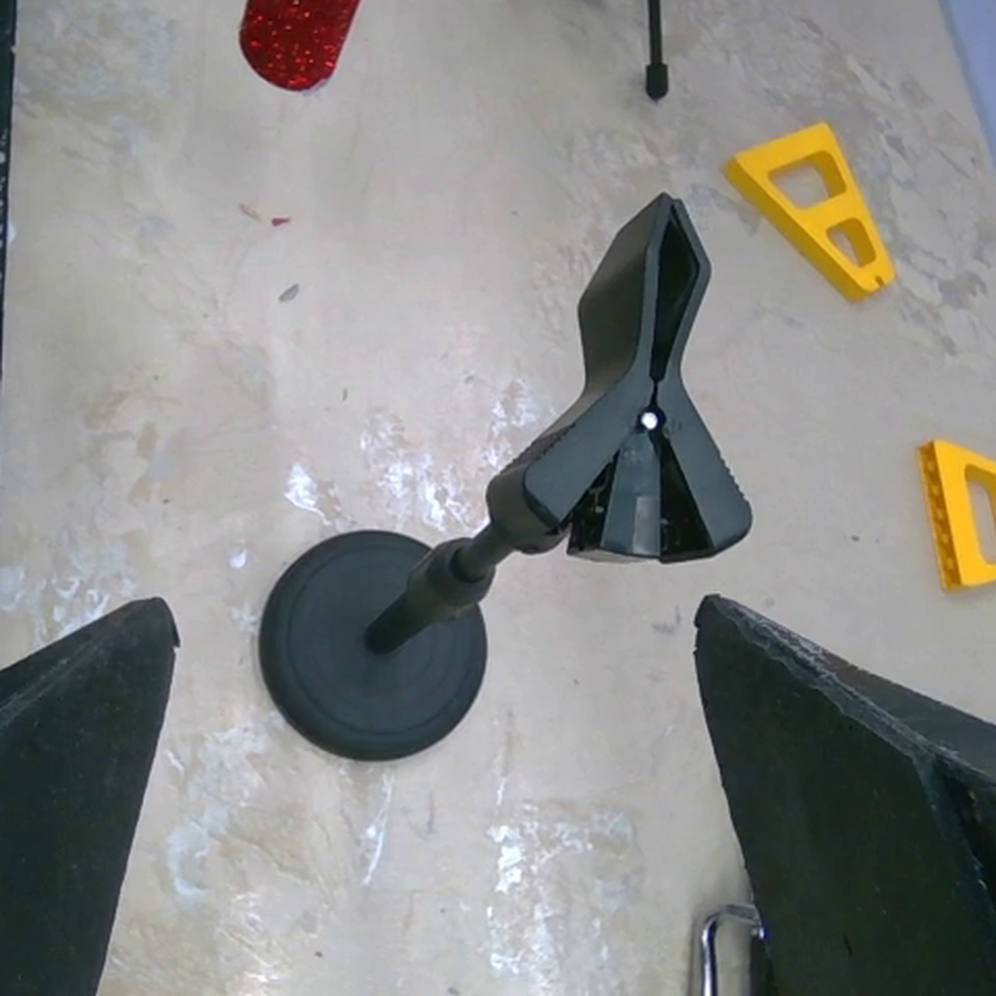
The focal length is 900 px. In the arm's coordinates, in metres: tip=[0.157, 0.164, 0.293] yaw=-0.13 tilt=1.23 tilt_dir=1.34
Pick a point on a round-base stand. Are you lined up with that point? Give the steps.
Round-base stand: pixel (370, 704)
Where the gripper would land, going straight down: (255, 807)
Gap right in the picture ≈ 0.047 m
Gap up in the picture ≈ 0.044 m
Picture right, in the arm's axes = (cos(yaw), sin(yaw)) = (cos(-0.13), sin(-0.13)) = (0.992, -0.130)
Picture up, in the arm's axes = (-sin(yaw), cos(yaw)) = (0.130, 0.992)
Move = gap right · picture right + gap up · picture up = 0.047 · (0.992, -0.130) + 0.044 · (0.130, 0.992) = (0.052, 0.038) m
New position = tip + move = (0.157, 0.164) + (0.052, 0.038) = (0.209, 0.202) m
Length of the move = √(0.052² + 0.038²) = 0.064 m
Lined up (within 0.02 m)? 0.064 ≥ 0.02, so no
